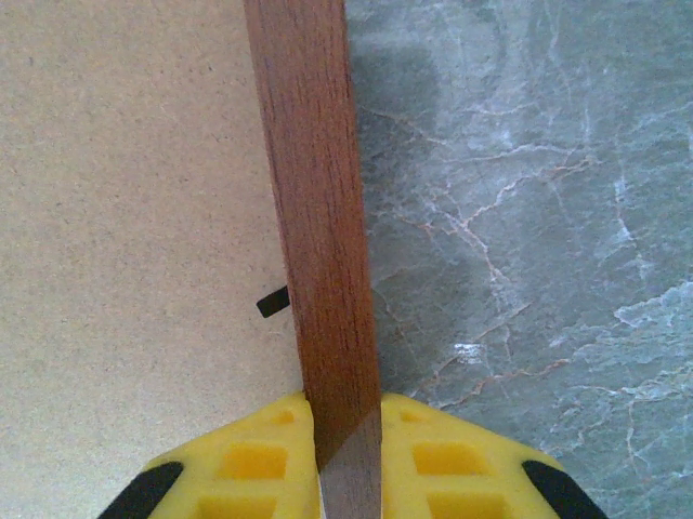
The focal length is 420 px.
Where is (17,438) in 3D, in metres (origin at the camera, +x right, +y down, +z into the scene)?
(-0.085, 0.047, 0.108)

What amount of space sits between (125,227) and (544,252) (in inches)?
3.53

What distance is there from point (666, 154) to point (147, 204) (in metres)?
0.106

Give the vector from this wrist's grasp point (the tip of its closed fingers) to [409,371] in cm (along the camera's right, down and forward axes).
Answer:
(1.4, -0.8, 0.7)

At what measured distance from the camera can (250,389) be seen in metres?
0.102

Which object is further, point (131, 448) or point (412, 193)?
point (131, 448)

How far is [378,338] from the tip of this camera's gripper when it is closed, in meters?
0.018

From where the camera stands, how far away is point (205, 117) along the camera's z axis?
82 millimetres

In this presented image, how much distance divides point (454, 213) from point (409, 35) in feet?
0.116

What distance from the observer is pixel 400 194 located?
87mm

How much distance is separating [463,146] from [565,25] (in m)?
0.027

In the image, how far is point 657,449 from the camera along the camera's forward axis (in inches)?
4.20

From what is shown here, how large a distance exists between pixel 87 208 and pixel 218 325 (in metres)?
0.037

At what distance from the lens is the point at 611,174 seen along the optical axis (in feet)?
0.279

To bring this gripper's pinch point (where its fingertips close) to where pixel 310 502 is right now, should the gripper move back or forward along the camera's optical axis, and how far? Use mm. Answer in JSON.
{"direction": "back", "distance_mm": 33}

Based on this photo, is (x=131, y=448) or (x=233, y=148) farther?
(x=131, y=448)

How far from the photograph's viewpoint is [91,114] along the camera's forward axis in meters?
0.082

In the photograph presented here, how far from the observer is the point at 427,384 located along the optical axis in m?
0.101

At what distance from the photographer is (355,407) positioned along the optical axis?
86 mm

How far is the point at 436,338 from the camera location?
0.320ft

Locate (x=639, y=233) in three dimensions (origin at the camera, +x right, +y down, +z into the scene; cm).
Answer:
(6.1, -0.5, 8.9)

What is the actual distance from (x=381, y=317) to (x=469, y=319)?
0.020 meters

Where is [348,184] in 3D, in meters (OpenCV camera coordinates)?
(0.000, -0.012, 0.072)

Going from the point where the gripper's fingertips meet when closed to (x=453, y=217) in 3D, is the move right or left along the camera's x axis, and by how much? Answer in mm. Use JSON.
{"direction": "right", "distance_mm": 21}
